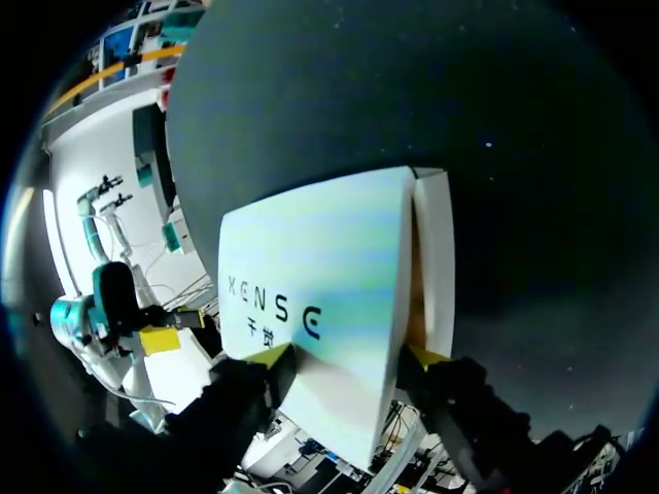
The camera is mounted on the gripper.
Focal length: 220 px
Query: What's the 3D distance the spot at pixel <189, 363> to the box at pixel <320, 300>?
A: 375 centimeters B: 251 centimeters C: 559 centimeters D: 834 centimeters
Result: A
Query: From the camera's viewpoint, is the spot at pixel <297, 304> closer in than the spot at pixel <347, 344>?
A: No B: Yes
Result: A
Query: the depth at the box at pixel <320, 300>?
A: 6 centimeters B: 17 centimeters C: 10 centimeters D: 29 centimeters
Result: C
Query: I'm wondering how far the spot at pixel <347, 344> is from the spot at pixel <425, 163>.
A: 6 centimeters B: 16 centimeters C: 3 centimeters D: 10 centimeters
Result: D
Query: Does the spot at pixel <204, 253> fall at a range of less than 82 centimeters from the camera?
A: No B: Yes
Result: B
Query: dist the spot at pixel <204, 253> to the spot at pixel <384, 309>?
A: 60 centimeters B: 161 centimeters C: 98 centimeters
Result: A
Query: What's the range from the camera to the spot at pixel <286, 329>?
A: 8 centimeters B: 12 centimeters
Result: B
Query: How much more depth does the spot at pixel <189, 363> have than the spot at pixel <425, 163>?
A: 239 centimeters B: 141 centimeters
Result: A
